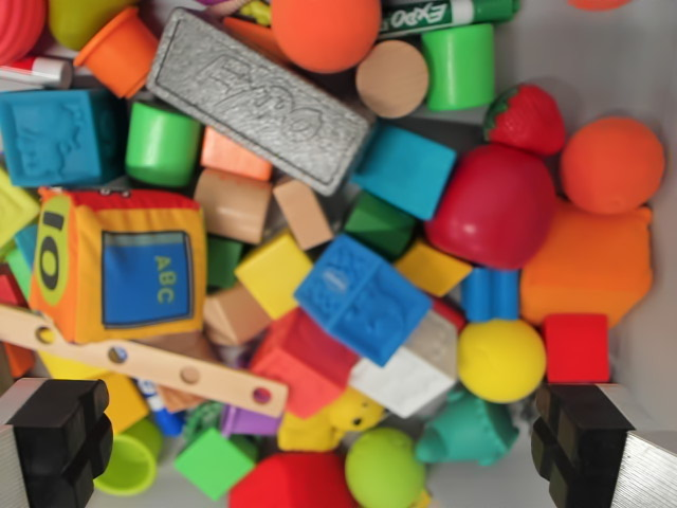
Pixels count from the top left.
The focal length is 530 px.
For the fabric ABC cube located at (122, 265) and the red block located at (302, 360), which is farther from the camera?
the red block
Quick one: depth of the grey eraser located at (259, 101)?
~303 millimetres
Range to the teal toy located at (471, 429)?
~384 millimetres
Give me the depth of the bin located at (645, 64).
~352 millimetres
Based on this photo, what's the distance between the fabric ABC cube located at (122, 265) and the blue block located at (362, 298)?
~132 millimetres
Depth to the blue block located at (362, 298), please.
~309 millimetres
what is distance between the red block located at (302, 360) and pixel (178, 174)
~142 millimetres
Please tell me the depth of the white block located at (406, 376) as seen from the camera.
~357 millimetres
